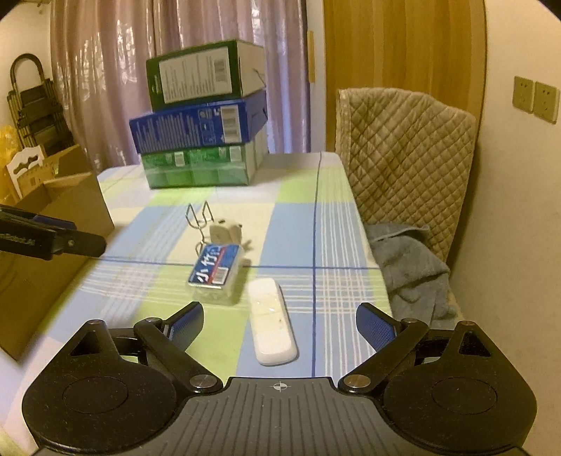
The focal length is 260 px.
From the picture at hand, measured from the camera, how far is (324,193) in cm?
51.4

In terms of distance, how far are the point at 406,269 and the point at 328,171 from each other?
30.6cm

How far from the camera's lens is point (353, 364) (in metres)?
0.233

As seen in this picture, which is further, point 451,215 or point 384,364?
point 451,215

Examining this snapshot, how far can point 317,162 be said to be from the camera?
64.6 cm

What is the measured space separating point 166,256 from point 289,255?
19.2cm

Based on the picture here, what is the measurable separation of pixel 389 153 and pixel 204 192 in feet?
1.534

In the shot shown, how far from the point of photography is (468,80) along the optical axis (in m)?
0.504

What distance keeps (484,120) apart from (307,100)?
3.282 ft

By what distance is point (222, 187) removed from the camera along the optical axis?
561mm

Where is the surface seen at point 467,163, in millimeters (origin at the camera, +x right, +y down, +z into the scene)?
(541, -225, 589)

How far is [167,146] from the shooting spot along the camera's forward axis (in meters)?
0.515

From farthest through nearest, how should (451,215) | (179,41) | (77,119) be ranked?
(77,119) > (179,41) > (451,215)

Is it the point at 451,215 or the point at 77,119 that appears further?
the point at 77,119

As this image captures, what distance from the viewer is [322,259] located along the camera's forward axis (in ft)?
1.189

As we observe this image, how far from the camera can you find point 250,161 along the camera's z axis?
54.8cm

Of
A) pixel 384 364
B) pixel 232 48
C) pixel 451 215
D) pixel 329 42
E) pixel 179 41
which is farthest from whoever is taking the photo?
pixel 179 41

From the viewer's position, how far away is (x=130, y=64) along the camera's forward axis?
1.183 m

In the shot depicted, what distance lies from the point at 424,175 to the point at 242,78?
20.93 inches

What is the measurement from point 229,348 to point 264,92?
0.595 metres

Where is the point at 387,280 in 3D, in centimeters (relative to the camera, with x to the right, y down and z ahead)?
(26.3, 9.1, 59.3)

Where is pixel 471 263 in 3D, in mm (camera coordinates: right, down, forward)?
(634, 70, 694)

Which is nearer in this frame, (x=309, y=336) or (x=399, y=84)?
(x=309, y=336)
